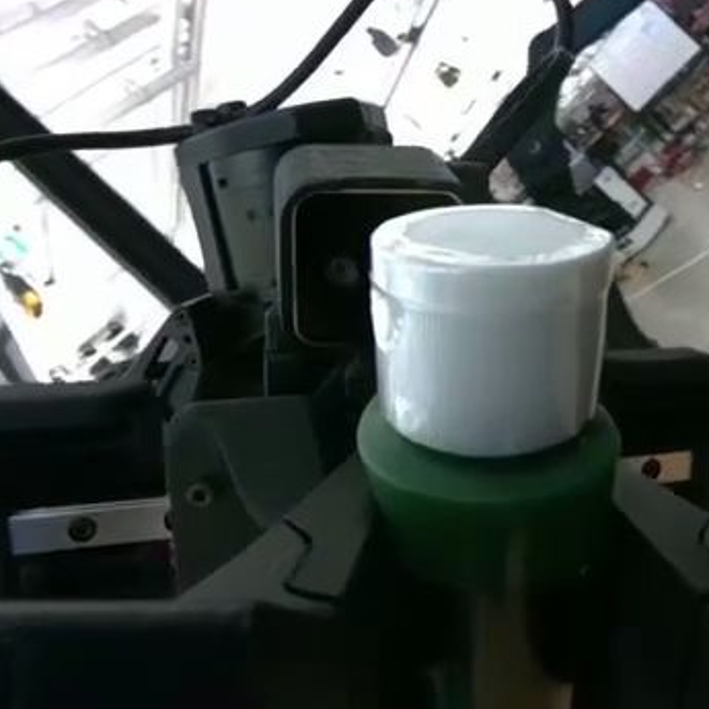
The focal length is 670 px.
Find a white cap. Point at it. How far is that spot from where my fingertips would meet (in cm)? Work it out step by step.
Where the fingertips would meet: pixel (478, 461), depth ≈ 11.0 cm
White cap: pixel (490, 274), depth ≈ 6.5 cm
Forward = object depth - fingertip depth = 6.5 - 11.0 = -4.5 cm
Right of the fingertips ≈ -0.3 cm
Down from the fingertips ≈ -2.6 cm
Straight-line distance = √(forward² + right² + down²) = √((-4.5)² + (-0.3)² + (-2.6)²) = 5.2 cm
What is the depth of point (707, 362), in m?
0.193
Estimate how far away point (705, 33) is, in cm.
415.8
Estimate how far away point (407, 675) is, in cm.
8.8
